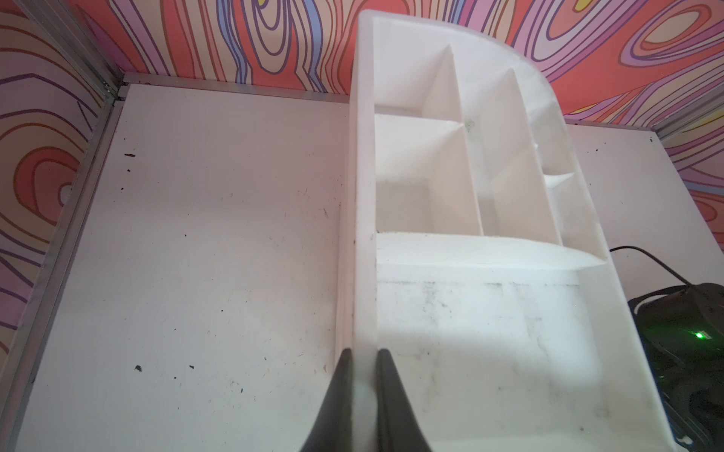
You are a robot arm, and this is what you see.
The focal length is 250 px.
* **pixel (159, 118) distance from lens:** 39.3 centimeters.
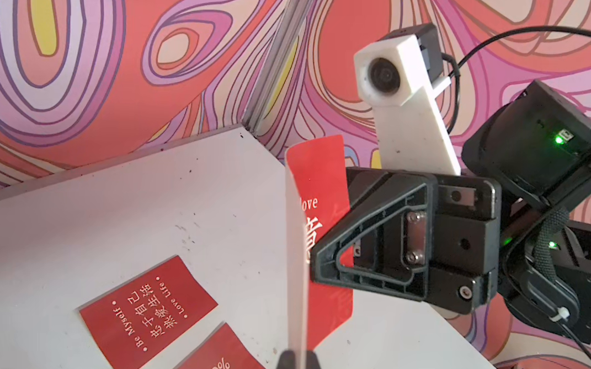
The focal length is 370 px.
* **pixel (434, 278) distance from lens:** 22.0 centimeters.
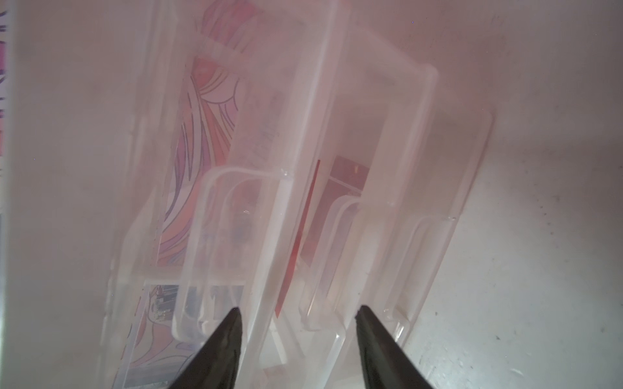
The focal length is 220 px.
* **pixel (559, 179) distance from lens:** 12.2 centimeters.
